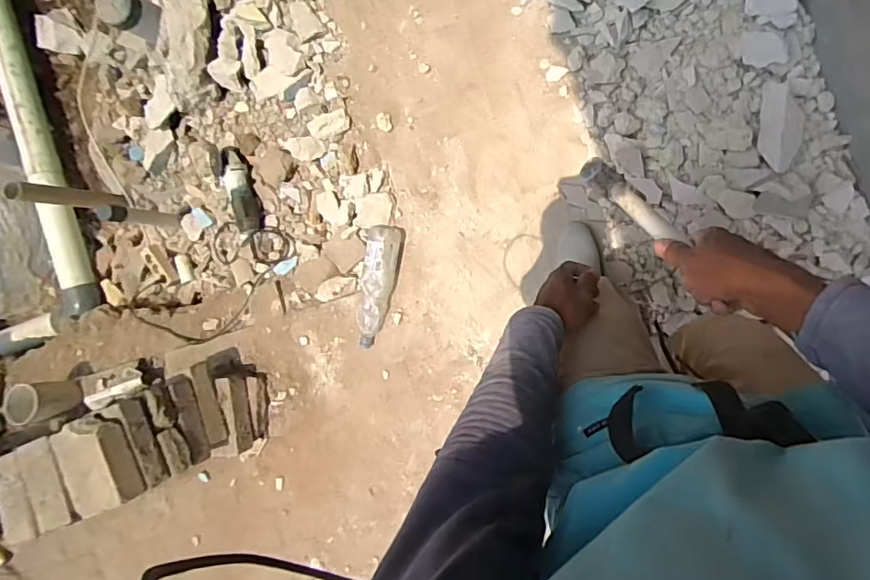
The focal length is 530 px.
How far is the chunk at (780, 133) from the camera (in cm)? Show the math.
Edge pixels: (785, 82), (777, 173)
True size ≈ 19.7 cm
Size in the image = √((785 - 777)² + (173 - 82)²) = 91 px
Depth = focal length · true size / size in the image = 530 · 19.7 / 91 = 114.7 cm
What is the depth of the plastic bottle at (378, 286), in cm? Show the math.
Edge pixels: (384, 225), (370, 346)
True size ≈ 33.7 cm
Size in the image = √((384 - 370)² + (346 - 225)²) = 122 px
Depth = focal length · true size / size in the image = 530 · 33.7 / 122 = 146.4 cm
